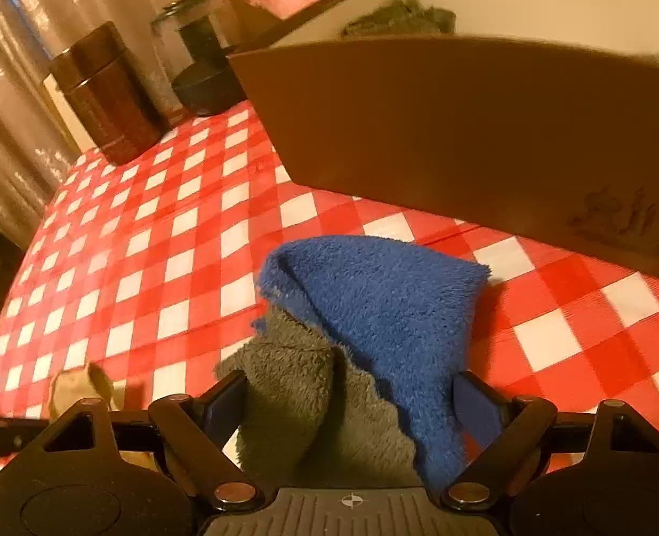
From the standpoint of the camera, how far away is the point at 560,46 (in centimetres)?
11.3

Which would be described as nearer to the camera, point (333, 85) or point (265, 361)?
point (265, 361)

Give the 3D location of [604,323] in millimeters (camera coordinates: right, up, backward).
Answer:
(133, -26, -160)

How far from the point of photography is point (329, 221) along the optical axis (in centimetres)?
27.2

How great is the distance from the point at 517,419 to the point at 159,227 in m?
0.350

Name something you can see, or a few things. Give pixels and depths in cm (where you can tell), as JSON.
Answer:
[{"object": "brown box", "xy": [513, 148], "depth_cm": 16.6}, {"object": "fuzzy blue-and-grey cloth", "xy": [374, 318]}]

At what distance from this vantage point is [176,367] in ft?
0.790

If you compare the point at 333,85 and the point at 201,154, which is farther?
the point at 201,154

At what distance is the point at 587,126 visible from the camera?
5.14 inches

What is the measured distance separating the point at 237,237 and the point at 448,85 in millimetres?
193

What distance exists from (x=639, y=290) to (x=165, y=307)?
30.7 cm

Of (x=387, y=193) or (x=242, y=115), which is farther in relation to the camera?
(x=242, y=115)

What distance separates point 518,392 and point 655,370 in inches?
2.79

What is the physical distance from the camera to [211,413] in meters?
0.099

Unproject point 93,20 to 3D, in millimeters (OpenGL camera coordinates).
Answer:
(-846, 874, -1022)

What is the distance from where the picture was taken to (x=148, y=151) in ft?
1.608

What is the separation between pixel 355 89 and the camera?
195 mm

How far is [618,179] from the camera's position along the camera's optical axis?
13.8 cm
